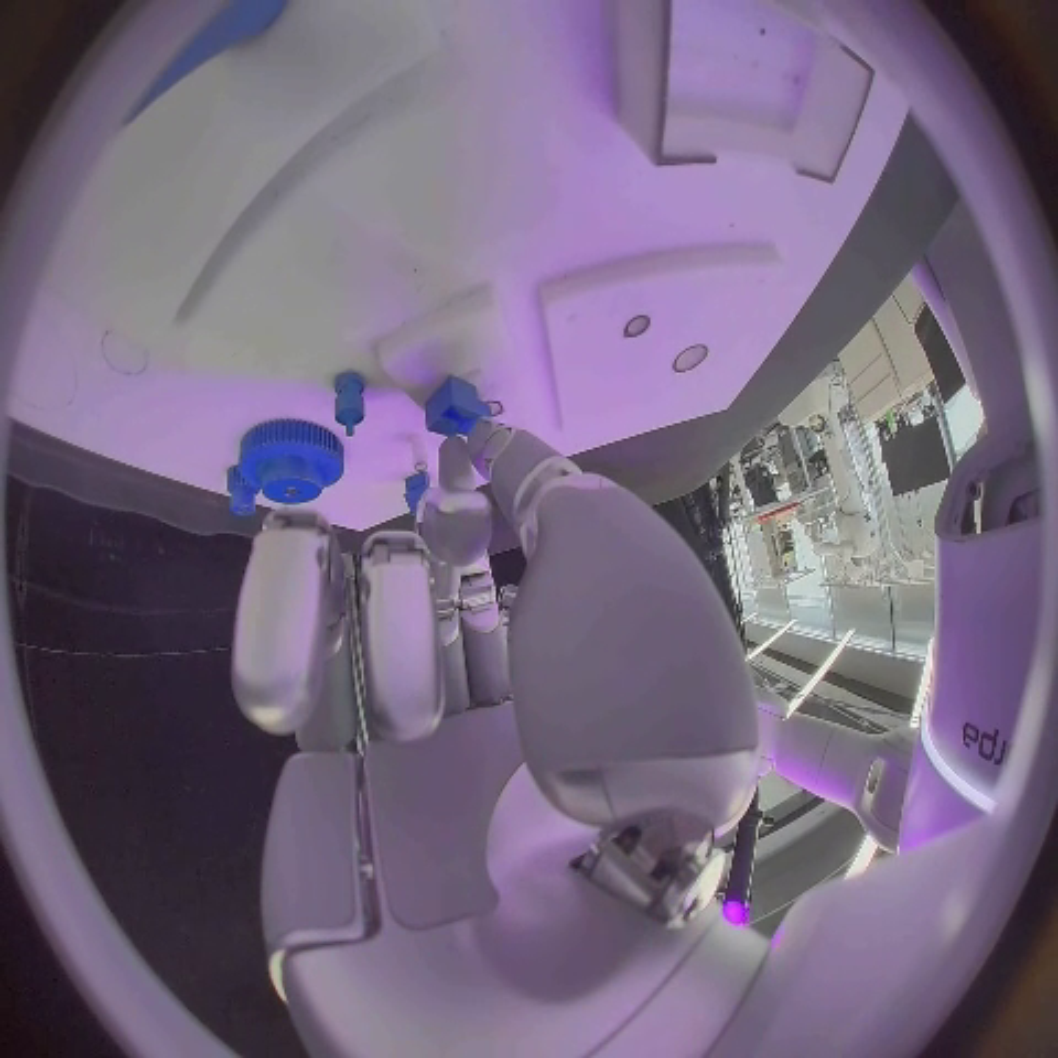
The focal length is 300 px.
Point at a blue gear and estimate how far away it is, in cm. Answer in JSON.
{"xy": [289, 461], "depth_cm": 12.8}
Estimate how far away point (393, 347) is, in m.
0.101
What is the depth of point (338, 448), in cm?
14.8
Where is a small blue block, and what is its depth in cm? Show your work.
Pixel: (455, 404)
Opposite edges: (430, 430), (477, 390)
Apparent span = √((477 − 430)² + (430 − 390)²) = 62 px
Actual span ≈ 2.6 cm
Depth = focal length × actual span ÷ apparent span = 300 × 2.6 ÷ 62 = 12.6 cm
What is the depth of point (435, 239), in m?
0.072
